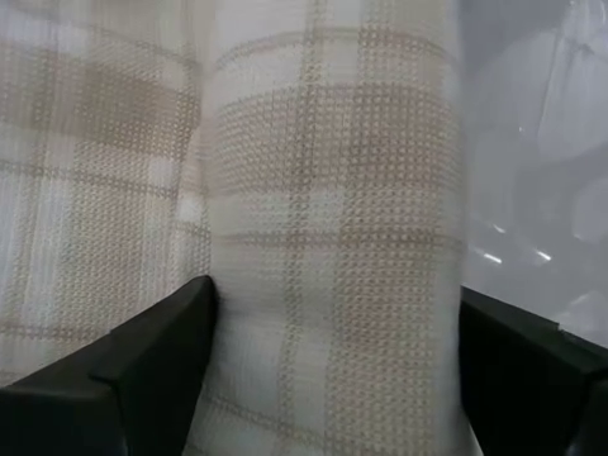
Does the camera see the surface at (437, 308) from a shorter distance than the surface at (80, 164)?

yes

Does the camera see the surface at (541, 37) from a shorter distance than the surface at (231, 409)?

no

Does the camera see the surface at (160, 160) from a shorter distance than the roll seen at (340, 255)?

no

